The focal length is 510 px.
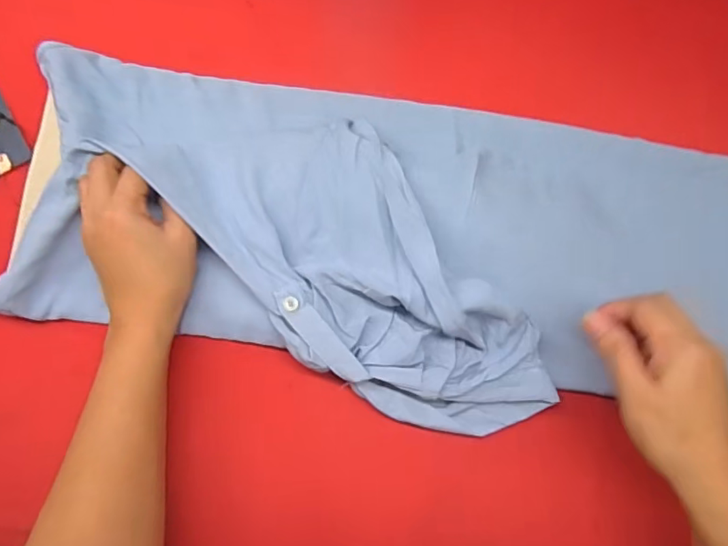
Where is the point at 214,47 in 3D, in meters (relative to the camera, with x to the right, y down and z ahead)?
(-0.139, -0.211, 0.504)

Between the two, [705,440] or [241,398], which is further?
[241,398]

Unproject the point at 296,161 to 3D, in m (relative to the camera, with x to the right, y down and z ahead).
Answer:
(-0.048, -0.080, 0.379)

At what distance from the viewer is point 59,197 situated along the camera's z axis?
0.39 meters

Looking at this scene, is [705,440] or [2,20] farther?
[2,20]

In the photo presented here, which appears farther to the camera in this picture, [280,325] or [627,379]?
[280,325]

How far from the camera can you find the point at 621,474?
1.213 feet

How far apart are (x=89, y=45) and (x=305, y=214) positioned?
256 millimetres

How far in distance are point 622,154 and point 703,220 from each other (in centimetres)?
8.5

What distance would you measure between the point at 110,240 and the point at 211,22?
26.2 cm

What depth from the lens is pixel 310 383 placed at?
1.303 ft

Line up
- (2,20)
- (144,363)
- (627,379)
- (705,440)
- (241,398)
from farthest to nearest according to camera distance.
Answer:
1. (2,20)
2. (241,398)
3. (144,363)
4. (627,379)
5. (705,440)

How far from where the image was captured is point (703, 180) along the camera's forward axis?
1.325 ft

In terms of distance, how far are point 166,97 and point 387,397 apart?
0.958 feet

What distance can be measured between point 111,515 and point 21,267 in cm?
19.6

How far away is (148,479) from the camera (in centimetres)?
32.3

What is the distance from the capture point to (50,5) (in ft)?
1.49

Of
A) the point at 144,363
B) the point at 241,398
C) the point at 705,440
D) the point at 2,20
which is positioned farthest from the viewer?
the point at 2,20

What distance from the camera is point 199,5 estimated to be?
492 millimetres

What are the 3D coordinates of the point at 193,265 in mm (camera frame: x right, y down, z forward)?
(-121, -5, 376)

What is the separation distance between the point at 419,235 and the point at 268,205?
0.369 feet

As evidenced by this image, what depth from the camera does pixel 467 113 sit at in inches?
16.45

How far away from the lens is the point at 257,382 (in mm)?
393
